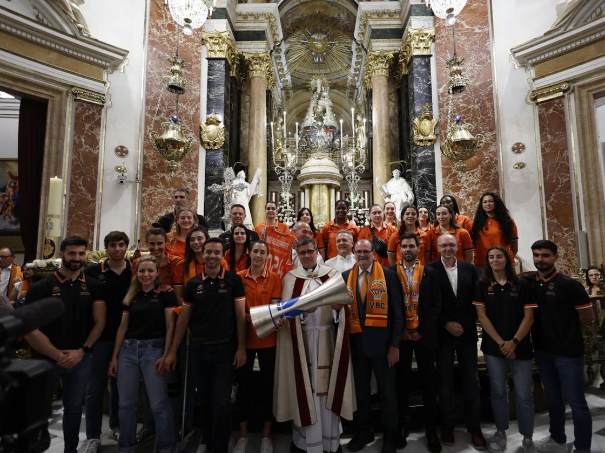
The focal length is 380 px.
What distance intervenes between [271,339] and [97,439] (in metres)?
1.87

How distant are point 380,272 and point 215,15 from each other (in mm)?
10656

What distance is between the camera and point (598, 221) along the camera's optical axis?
779 centimetres

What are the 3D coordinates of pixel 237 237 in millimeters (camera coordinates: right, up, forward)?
(-699, -114, 4157)

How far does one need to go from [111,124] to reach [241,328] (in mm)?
7842

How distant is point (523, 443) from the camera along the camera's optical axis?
3501mm

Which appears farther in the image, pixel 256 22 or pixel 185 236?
pixel 256 22

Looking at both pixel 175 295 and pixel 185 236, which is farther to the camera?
pixel 185 236

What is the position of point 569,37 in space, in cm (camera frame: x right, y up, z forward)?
(560, 397, 809)

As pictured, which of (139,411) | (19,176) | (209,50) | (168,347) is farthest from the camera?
(209,50)

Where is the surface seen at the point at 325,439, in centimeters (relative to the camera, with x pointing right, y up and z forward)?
(20, -191, 343)

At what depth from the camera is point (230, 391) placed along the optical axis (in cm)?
332

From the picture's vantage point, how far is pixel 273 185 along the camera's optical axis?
48.6ft

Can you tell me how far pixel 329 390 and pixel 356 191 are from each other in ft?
34.7

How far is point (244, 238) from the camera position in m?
4.19

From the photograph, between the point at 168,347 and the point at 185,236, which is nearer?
the point at 168,347

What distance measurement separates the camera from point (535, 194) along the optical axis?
28.4ft

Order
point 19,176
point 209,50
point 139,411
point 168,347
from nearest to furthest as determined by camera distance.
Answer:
point 168,347 < point 139,411 < point 19,176 < point 209,50

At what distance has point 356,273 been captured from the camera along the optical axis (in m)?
3.77

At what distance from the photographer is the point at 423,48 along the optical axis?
1065 centimetres

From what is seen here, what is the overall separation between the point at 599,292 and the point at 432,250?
2707 mm

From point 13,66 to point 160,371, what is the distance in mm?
7802

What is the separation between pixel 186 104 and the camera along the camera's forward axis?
406 inches
